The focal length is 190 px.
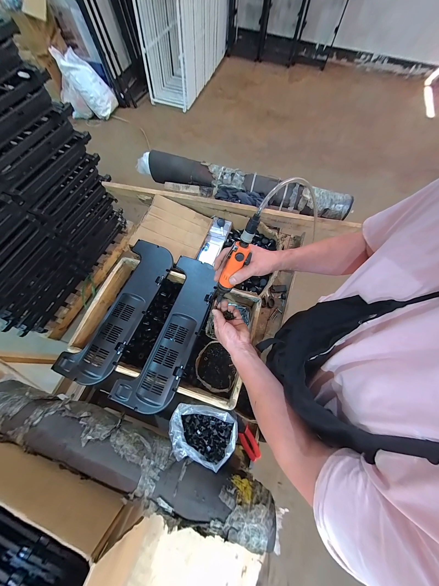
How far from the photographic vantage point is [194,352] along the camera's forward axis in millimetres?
703

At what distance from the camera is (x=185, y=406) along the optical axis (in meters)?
0.524

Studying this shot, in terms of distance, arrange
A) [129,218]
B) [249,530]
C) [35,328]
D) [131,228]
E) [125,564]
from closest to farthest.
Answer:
[249,530], [125,564], [35,328], [131,228], [129,218]

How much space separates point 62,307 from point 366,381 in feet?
5.720

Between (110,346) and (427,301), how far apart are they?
0.657 meters

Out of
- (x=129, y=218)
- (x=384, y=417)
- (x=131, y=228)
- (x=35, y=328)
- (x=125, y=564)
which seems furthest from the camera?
(x=129, y=218)

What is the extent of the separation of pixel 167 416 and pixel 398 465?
0.724m

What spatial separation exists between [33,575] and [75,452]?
186 millimetres

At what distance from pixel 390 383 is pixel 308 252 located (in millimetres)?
307

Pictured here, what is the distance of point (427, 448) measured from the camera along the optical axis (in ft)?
0.555

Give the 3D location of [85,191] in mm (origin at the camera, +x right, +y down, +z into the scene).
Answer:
(-1004, -758, 1424)

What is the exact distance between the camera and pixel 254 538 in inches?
16.41

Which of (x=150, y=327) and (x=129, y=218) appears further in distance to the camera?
(x=129, y=218)

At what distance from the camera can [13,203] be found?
869 millimetres

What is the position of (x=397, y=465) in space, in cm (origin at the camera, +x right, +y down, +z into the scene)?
(16.9, 16.3, 18.0)

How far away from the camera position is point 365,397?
0.229 metres

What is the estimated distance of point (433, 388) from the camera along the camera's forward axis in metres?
0.178

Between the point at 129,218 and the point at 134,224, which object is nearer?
the point at 134,224

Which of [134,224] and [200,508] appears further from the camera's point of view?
[134,224]

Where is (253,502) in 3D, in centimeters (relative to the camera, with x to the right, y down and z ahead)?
(8.1, 49.6, 44.9)

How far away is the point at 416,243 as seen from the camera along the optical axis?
241mm

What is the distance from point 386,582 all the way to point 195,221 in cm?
87.8

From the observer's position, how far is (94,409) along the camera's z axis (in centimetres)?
52.7
